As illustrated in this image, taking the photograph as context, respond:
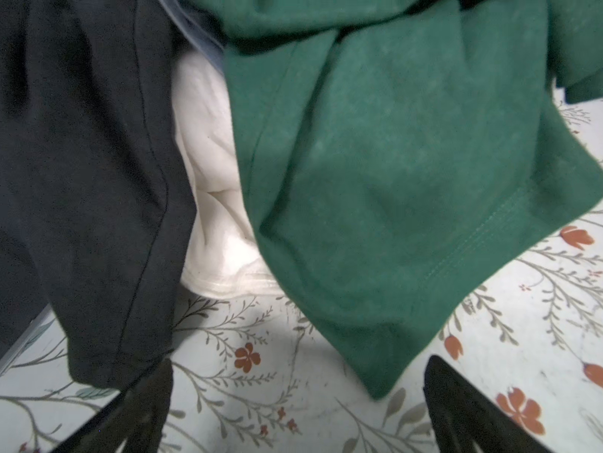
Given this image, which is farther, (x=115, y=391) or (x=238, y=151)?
(x=115, y=391)

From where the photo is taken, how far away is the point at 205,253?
160 millimetres

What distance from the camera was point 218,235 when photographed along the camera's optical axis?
0.17 metres

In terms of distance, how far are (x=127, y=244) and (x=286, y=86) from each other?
9.8cm

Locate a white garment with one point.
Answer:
(216, 195)

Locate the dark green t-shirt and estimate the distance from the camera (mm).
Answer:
(385,188), 94 mm

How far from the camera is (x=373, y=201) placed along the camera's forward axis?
96 mm

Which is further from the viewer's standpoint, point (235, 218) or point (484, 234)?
point (235, 218)

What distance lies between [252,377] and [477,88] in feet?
0.51

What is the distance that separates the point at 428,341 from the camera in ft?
0.39

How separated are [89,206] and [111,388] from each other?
9.1 centimetres

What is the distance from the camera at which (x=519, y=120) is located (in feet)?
0.32

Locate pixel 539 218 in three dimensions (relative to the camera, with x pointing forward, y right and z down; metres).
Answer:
(0.113, 0.104, -0.003)

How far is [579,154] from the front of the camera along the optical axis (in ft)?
0.33

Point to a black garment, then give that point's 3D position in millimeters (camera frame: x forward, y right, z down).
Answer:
(52, 176), at (102, -102, -19)

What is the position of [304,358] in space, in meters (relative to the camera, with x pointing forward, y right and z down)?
(0.135, 0.002, 0.066)

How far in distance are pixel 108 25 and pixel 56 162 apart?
0.179ft

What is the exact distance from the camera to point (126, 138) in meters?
0.11

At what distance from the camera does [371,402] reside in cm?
11.9
